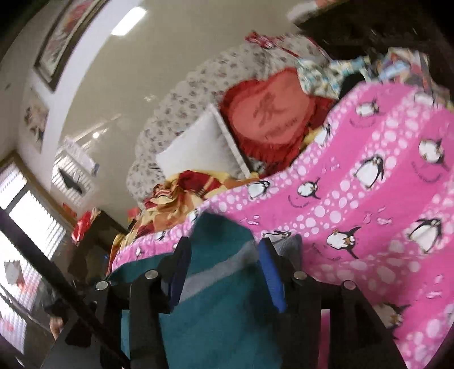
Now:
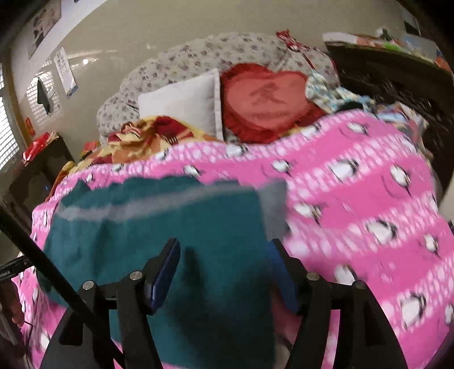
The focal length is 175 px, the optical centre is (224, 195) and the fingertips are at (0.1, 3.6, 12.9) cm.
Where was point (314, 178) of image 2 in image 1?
[342, 194]
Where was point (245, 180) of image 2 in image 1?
[275, 218]
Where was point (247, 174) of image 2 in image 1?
[275, 211]
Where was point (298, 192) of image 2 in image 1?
[329, 218]
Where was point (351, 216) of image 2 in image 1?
[389, 230]
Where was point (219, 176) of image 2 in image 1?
[250, 224]
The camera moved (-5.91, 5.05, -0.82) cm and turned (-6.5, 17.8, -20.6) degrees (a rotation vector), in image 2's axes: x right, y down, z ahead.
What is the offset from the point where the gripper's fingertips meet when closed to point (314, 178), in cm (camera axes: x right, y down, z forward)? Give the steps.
In image 1: (342, 194)
Lens distortion: too large to triangulate
Depth ≈ 27.6 cm
Right of the camera ≈ 15.8 cm
Down from the camera ≈ -3.0 cm
From the fingertips = (right, down, depth) - fingertips = (15.8, -3.0, 27.6) - (0.1, 3.6, 12.9) = (15.7, -6.6, 14.7) cm
Between the fingers? no
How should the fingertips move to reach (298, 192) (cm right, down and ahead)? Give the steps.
In image 1: (329, 218)
Lens distortion: too large to triangulate
Depth ≈ 27.6 cm
Right of the camera ≈ 12.5 cm
Down from the camera ≈ -0.5 cm
From the fingertips = (right, down, depth) - fingertips = (12.5, -0.5, 27.6) - (0.1, 3.6, 12.9) = (12.4, -4.1, 14.7) cm
Between the fingers? no
